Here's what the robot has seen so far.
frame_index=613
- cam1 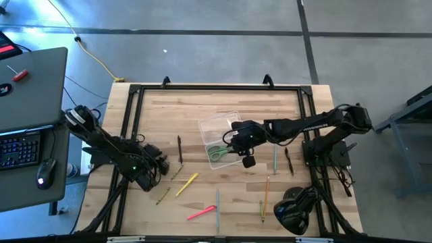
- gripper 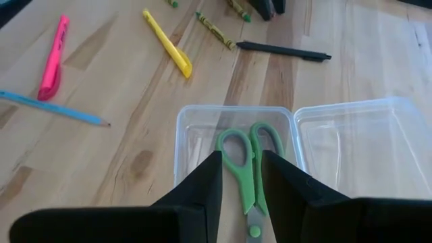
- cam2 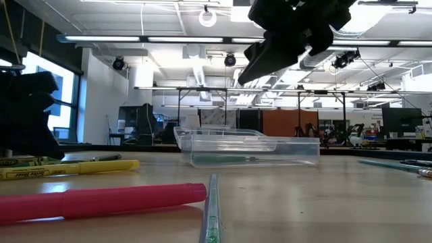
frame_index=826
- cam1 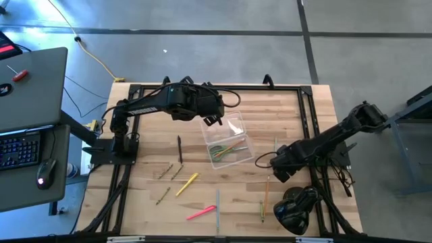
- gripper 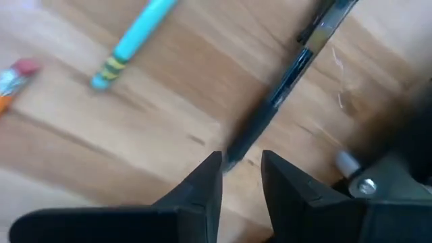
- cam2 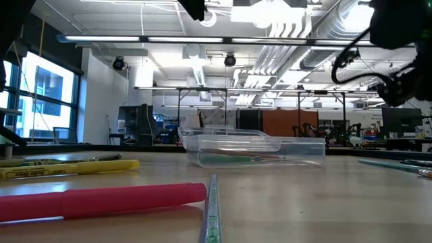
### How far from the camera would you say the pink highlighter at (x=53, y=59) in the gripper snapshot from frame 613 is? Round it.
Around 27 centimetres

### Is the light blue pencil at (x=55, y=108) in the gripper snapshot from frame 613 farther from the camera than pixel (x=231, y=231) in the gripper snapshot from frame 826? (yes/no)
Yes

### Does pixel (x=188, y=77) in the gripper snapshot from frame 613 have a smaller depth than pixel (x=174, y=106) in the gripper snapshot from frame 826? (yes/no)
No

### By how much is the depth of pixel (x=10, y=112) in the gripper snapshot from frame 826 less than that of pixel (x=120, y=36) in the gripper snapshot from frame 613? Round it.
20 centimetres

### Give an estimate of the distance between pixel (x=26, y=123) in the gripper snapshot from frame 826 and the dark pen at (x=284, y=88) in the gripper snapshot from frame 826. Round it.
Around 14 centimetres

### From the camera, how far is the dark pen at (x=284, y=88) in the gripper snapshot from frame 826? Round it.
Around 12 centimetres

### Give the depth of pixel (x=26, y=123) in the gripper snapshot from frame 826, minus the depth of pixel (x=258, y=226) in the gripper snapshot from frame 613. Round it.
-10 centimetres

